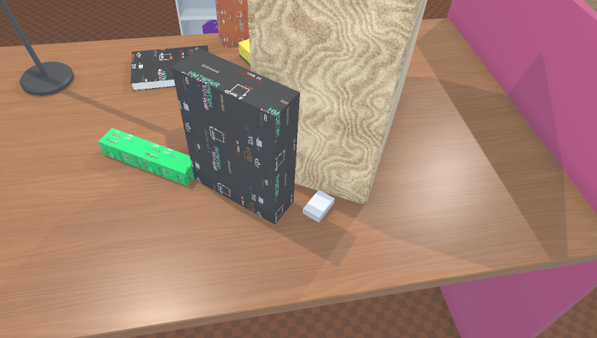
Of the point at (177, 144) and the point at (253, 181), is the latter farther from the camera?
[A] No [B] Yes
[A] No
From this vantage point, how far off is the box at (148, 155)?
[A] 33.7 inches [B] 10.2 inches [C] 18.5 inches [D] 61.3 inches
[A] 33.7 inches
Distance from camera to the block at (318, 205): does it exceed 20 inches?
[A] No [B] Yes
[B] Yes
